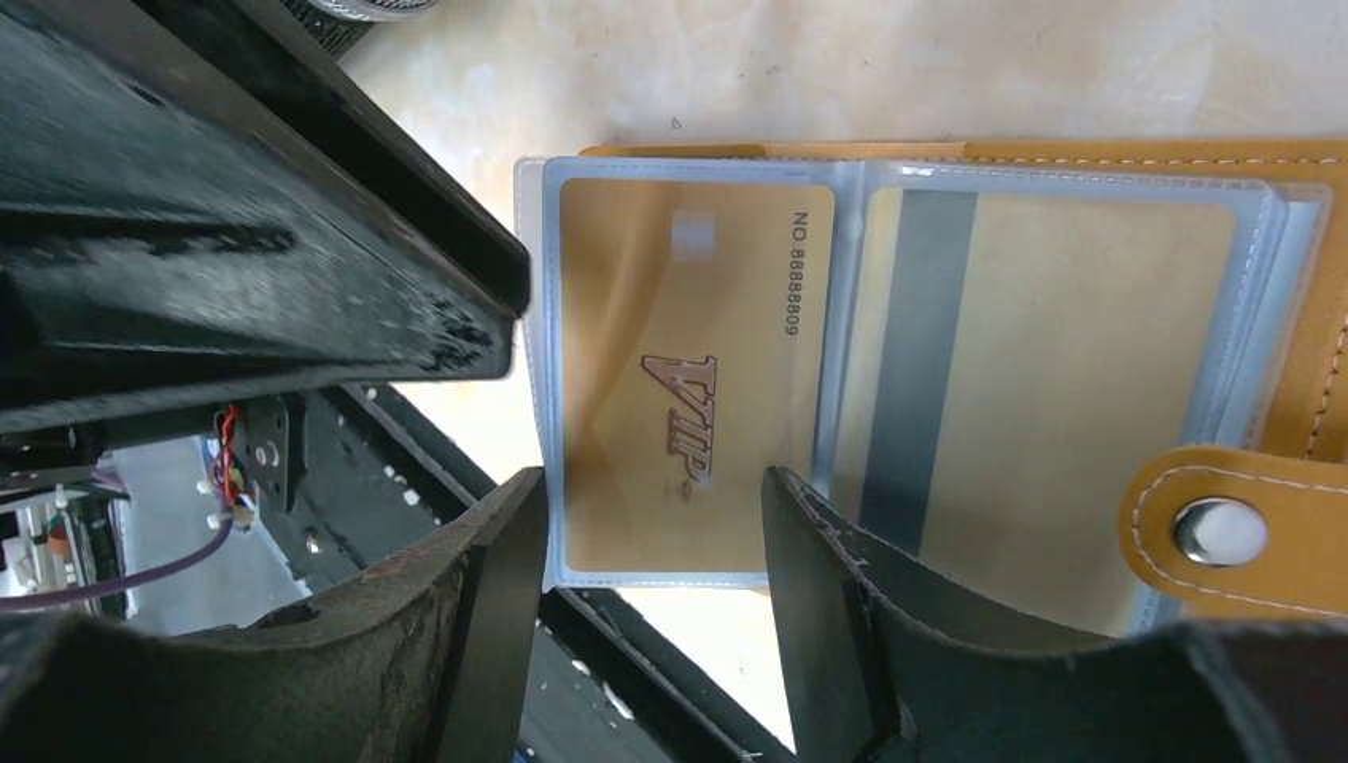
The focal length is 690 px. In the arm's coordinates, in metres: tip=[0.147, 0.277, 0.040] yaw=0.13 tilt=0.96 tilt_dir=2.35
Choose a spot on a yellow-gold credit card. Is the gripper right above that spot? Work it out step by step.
Yellow-gold credit card: pixel (695, 258)
Spot straight below the gripper: (656, 481)
Error right in the image ≈ 0.012 m
Error up in the image ≈ 0.048 m
Image right, in the arm's axes = (cos(yaw), sin(yaw)) = (cos(0.13), sin(0.13)) = (0.992, 0.130)
Image up, in the arm's axes = (-sin(yaw), cos(yaw)) = (-0.130, 0.992)
Move = error right * image right + error up * image up = 0.012 * (0.992, 0.130) + 0.048 * (-0.130, 0.992) = (0.006, 0.049) m
New position = tip + move = (0.147, 0.277) + (0.006, 0.049) = (0.153, 0.326) m
Distance to move = sqrt(0.006^2 + 0.049^2) = 0.049 m
Lined up (within 0.02 m)? 0.049 >= 0.02, so no
